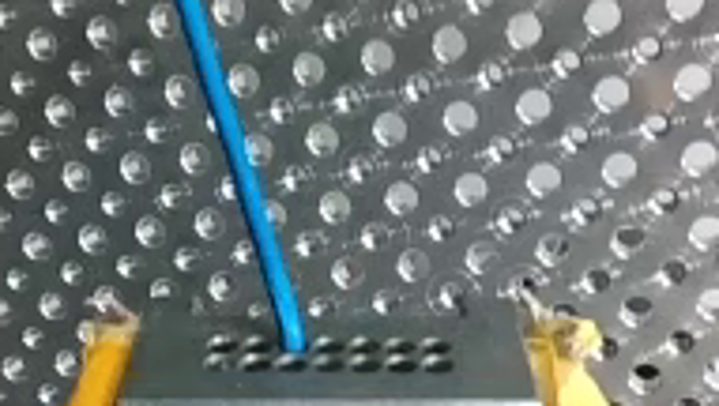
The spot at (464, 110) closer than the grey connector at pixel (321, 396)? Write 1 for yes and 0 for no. 0
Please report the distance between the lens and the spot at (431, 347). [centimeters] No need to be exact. 12 centimeters, roughly.
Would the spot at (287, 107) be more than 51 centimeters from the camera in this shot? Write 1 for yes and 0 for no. 0
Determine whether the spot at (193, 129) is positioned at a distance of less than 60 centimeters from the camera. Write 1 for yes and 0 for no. 1
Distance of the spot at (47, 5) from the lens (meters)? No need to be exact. About 0.33 meters.
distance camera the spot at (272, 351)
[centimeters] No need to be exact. Its depth is about 12 centimeters.
